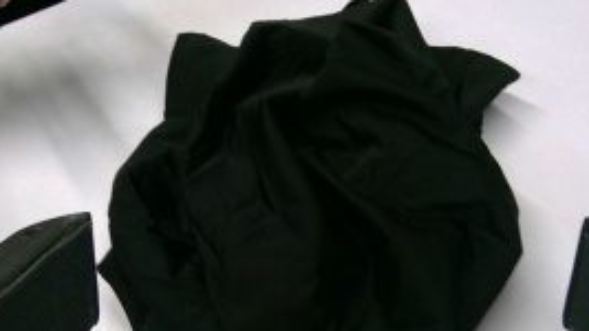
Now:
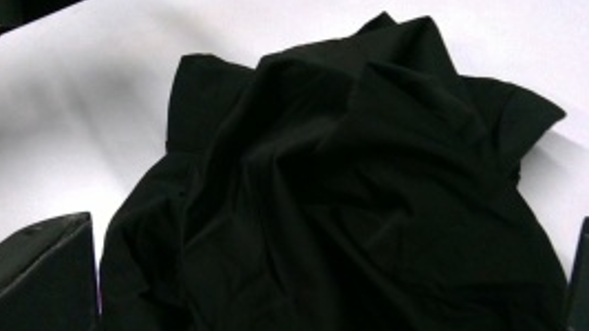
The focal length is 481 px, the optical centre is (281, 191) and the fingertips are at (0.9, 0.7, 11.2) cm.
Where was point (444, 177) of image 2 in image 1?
[411, 117]
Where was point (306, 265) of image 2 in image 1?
[293, 187]
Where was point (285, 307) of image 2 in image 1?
[275, 223]
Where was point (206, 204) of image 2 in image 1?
[204, 145]
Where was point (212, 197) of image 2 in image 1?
[210, 140]
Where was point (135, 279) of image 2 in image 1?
[142, 215]
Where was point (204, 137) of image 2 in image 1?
[198, 100]
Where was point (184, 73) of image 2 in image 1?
[180, 49]
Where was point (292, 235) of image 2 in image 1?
[280, 163]
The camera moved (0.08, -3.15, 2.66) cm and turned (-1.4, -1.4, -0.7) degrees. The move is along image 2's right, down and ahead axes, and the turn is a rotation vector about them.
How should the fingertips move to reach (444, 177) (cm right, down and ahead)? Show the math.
Match in image 1: (411, 117)
Lens distortion: small
With the camera's turn undone = (411, 117) rotated by (1.4, 1.4, 0.7) degrees = (425, 106)
Parallax in y = 106 - 177 = -71 px
Pixels from centre = 106 - 191 = -85 px
Depth = (focal length * move down - pixels from centre * move ahead) / parallax = (481 * (-3.15) - (-85) * 2.66) / (-71) = (-1515.15 - (-226.1)) / (-71) = -1289.05 / (-71) = 18.2 cm
Right of the camera = (x - centre x) * depth / focal length = (444 - 281) * 18.2 / 481 = 6.2 cm
Down from the camera = (y - centre y) * depth / focal length = (177 - 191) * 18.2 / 481 = -0.5 cm
From the fingertips = (right, down, depth) - fingertips = (6.2, -0.5, 18.2) - (0.9, 0.7, 11.2) = (5.3, -1.2, 7.0) cm
Would closing now pinch that exact spot? no
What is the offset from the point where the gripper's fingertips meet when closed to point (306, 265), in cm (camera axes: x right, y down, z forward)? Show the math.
Match in image 1: (293, 187)
Lens distortion: small
With the camera's turn undone = (293, 187) rotated by (1.4, 1.4, 0.7) degrees = (305, 175)
Parallax in y = 175 - 265 = -90 px
Pixels from centre = 175 - 191 = -16 px
Depth = (focal length * move down - pixels from centre * move ahead) / parallax = (481 * (-3.15) - (-16) * 2.66) / (-90) = (-1515.15 - (-42.56)) / (-90) = -1472.59 / (-90) = 16.4 cm
Right of the camera = (x - centre x) * depth / focal length = (306 - 281) * 16.4 / 481 = 0.9 cm
Down from the camera = (y - centre y) * depth / focal length = (265 - 191) * 16.4 / 481 = 2.5 cm
From the fingertips = (right, down, depth) - fingertips = (0.9, 2.5, 16.4) - (0.9, 0.7, 11.2) = (0.0, 1.8, 5.2) cm
Would closing now pinch that exact spot? no
